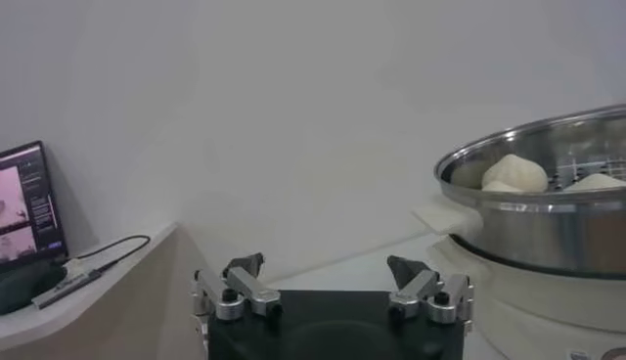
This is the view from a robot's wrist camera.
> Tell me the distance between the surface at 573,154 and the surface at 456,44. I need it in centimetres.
31.2 cm
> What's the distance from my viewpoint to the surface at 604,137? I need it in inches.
16.7 in
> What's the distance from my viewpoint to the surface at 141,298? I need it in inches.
29.4 in
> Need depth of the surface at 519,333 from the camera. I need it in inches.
13.1 in
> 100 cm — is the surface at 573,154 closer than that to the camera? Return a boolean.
True
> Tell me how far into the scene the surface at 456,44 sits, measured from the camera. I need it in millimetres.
636 mm
